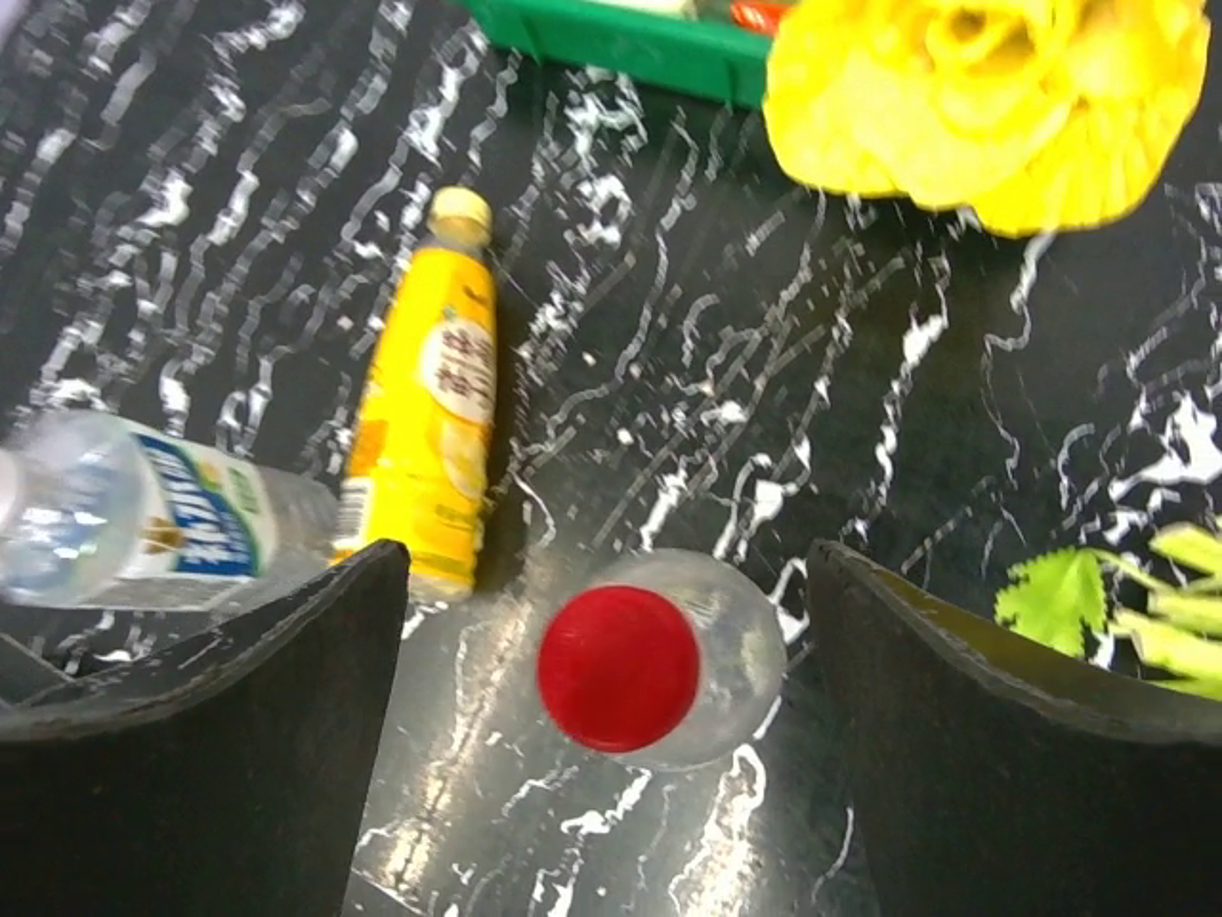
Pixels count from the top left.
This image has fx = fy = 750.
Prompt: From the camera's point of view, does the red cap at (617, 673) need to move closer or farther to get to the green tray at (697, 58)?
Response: farther

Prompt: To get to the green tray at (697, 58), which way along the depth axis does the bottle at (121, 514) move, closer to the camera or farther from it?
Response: farther

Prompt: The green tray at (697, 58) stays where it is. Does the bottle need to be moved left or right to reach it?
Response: right

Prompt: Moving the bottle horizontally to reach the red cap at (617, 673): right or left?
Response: right

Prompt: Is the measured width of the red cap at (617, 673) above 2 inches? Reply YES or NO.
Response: NO

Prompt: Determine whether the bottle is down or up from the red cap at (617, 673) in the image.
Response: up

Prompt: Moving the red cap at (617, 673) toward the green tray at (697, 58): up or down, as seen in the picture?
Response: up

